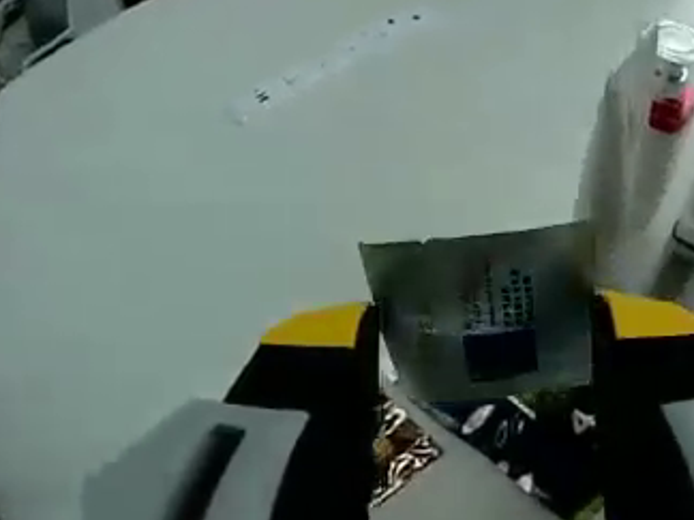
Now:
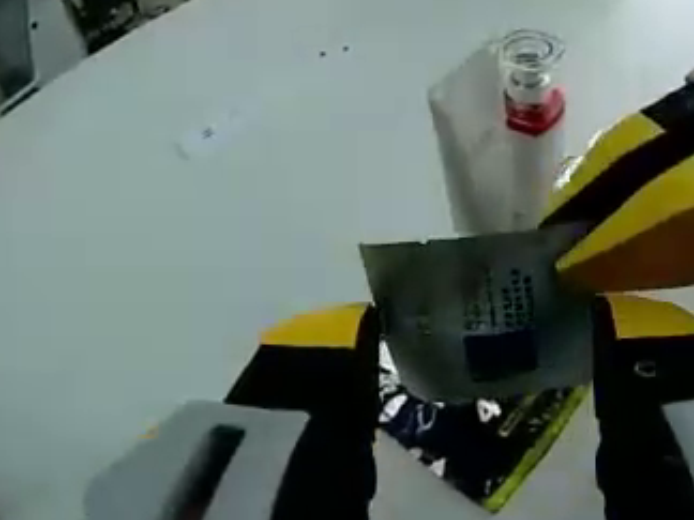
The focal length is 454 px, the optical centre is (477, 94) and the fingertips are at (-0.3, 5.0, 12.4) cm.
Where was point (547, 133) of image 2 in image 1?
[681, 131]
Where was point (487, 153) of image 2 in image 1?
[631, 148]
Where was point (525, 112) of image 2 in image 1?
[662, 106]
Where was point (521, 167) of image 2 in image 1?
[647, 167]
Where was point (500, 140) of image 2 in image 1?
[640, 136]
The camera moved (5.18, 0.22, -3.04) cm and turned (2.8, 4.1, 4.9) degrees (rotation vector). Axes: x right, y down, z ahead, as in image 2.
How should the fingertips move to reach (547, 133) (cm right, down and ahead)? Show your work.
In image 1: (681, 131)
Lens distortion: too large to triangulate
Depth ≈ 27.0 cm
Right of the camera = (x - centre x) * depth / focal length = (547 - 477) * 27.0 / 454 = 4.2 cm
Down from the camera = (y - centre y) * depth / focal length = (133 - 94) * 27.0 / 454 = 2.3 cm
From the fingertips = (right, down, depth) - fingertips = (4.2, 2.3, 27.0) - (-0.3, 5.0, 12.4) = (4.5, -2.7, 14.6) cm
Is that point where the fingertips would close? no
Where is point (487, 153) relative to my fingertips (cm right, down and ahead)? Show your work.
In image 1: (631, 148)
Lens distortion: small
Without the rotation = (631, 148) rotated by (-2.8, -4.1, -4.9) degrees = (601, 157)
Shift in x = 601 - 487 = 114 px
Pixels from centre = 601 - 477 = 124 px
Depth = (focal length * move right - pixels from centre * move ahead) / shift = (454 * 5.18 - 124 * (-3.04)) / 114 = (2351.72 - (-376.96)) / 114 = 2728.68 / 114 = 23.9 cm
Right of the camera = (x - centre x) * depth / focal length = (487 - 477) * 23.9 / 454 = 0.5 cm
Down from the camera = (y - centre y) * depth / focal length = (153 - 94) * 23.9 / 454 = 3.1 cm
From the fingertips = (right, down, depth) - fingertips = (0.5, 3.1, 23.9) - (-0.3, 5.0, 12.4) = (0.8, -1.9, 11.5) cm
Is that point where the fingertips would close? no
